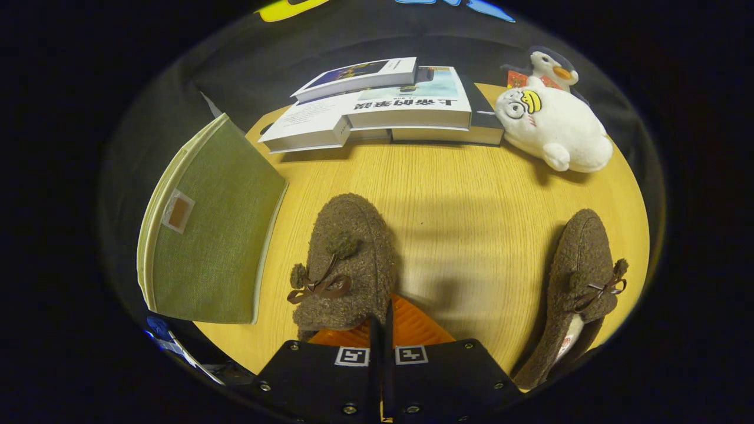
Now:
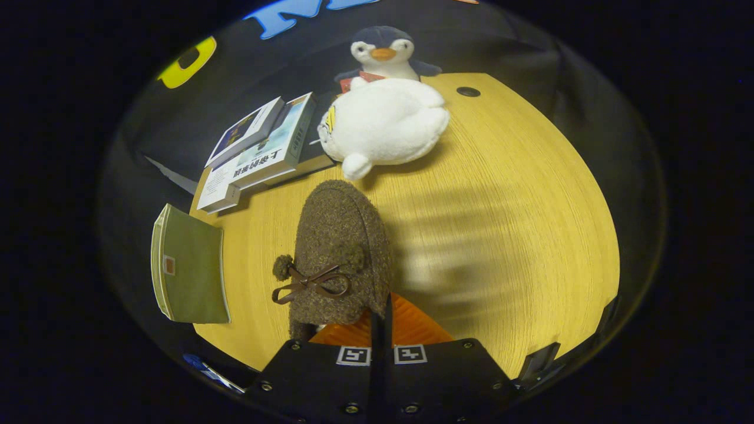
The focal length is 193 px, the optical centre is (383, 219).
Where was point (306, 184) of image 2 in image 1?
[457, 153]
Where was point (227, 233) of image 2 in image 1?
[294, 189]
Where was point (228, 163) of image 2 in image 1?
[336, 97]
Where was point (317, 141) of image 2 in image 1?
[489, 113]
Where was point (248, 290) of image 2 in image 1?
hidden
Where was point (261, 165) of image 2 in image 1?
[421, 106]
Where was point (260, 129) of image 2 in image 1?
[410, 72]
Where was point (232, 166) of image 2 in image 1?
[348, 100]
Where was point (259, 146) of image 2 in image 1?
[401, 89]
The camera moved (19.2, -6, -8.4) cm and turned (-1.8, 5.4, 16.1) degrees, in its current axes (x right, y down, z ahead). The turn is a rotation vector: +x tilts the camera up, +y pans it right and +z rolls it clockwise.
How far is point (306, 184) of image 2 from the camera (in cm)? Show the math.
Match in image 1: (457, 153)
Lens distortion: too large to triangulate
Depth ~ 32.5 cm
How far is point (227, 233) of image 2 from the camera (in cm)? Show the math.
Match in image 1: (294, 189)
Lens distortion: too large to triangulate
Depth ~ 35.3 cm
